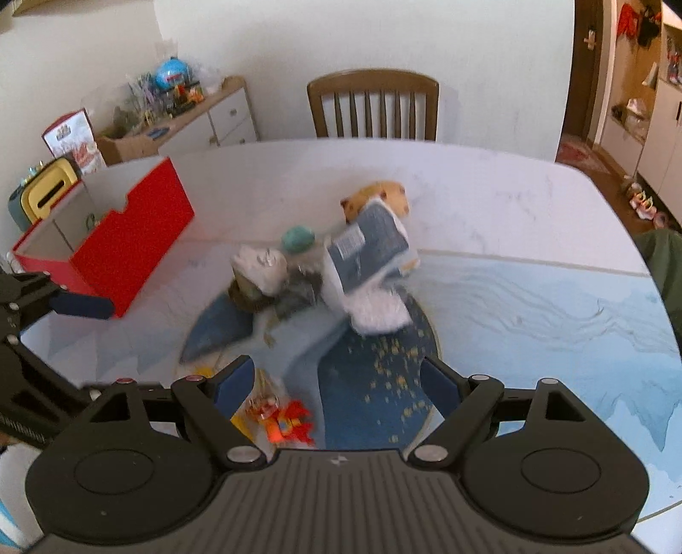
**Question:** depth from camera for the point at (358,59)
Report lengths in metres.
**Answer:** 0.953

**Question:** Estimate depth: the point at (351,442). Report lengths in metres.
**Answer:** 0.224

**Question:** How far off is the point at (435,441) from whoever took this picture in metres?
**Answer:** 0.061

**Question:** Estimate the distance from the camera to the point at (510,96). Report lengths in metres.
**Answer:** 0.914

